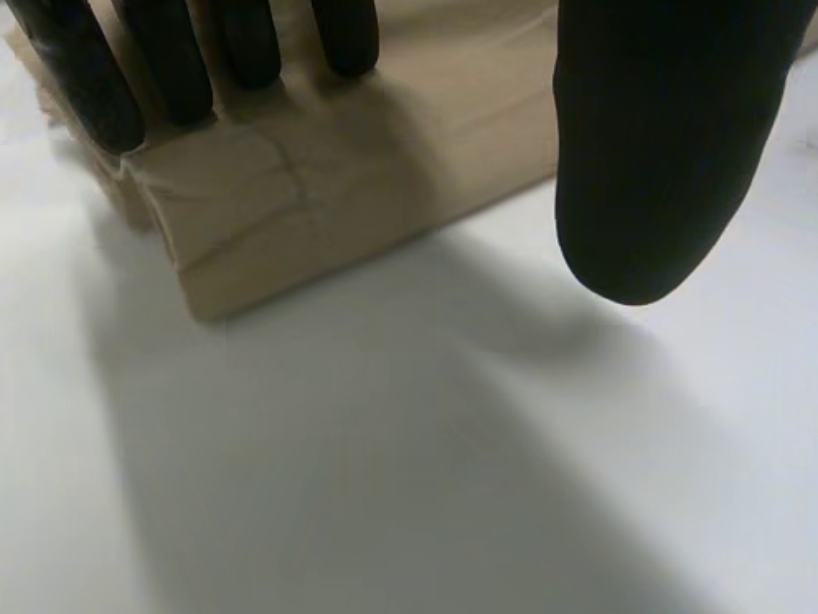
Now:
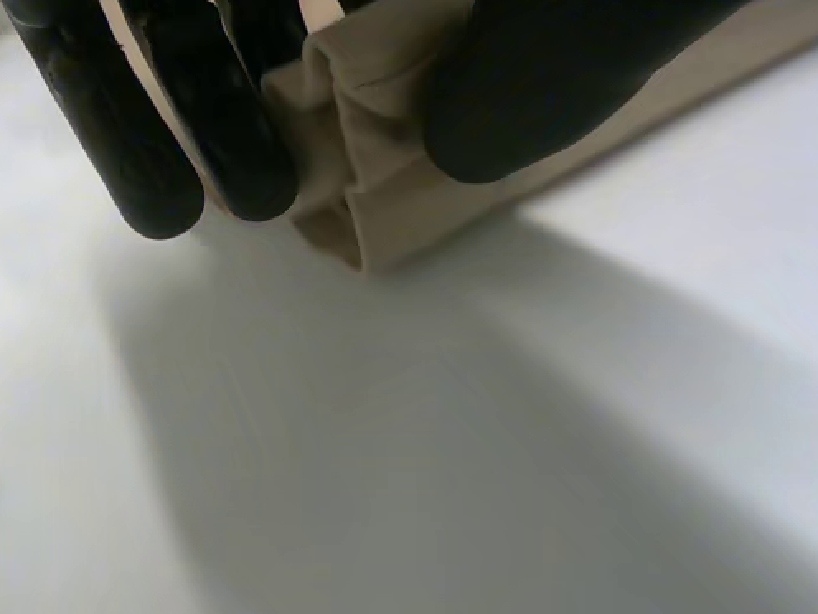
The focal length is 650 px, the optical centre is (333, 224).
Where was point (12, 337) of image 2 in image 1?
out of view
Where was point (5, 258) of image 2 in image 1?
out of view
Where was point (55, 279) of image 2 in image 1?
out of view
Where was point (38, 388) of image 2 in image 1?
out of view
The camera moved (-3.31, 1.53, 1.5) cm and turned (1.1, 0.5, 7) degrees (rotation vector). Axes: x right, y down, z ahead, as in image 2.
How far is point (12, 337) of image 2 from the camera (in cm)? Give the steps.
In image 1: out of view, so can't triangulate
Depth ≈ 19.5 cm
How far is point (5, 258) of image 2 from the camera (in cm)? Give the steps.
In image 1: out of view, so can't triangulate
Depth ≈ 23.2 cm
